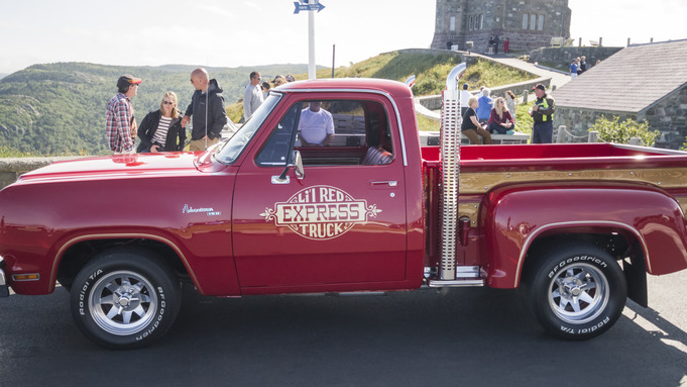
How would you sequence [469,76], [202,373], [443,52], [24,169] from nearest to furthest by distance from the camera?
[202,373], [24,169], [469,76], [443,52]

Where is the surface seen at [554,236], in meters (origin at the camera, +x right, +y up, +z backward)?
(1.77, -0.36, -5.21)

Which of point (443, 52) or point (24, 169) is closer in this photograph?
point (24, 169)

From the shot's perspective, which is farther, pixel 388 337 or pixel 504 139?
pixel 504 139

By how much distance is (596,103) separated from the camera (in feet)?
77.6

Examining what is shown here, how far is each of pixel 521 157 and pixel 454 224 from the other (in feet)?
7.35

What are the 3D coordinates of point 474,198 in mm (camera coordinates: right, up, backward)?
(1059, -41, -5037)

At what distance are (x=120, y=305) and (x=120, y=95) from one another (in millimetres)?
3987

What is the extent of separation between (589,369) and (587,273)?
842mm

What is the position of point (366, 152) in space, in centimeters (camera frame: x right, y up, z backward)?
(21, 38, -574)

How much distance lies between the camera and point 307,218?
4.78 m

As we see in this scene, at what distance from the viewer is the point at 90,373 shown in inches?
182

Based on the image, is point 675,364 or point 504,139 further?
point 504,139

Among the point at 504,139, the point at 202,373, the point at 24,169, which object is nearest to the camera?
the point at 202,373

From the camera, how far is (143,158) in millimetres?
5890

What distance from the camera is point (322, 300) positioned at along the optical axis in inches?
248

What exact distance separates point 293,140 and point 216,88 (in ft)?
14.4

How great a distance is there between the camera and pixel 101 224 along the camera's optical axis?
4.67 m

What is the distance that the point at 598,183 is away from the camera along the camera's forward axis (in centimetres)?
506

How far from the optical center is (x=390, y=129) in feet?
16.2

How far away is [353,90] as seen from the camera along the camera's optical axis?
4985mm

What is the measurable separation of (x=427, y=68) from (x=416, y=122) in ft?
185

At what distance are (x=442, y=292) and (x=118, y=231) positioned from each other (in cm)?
301
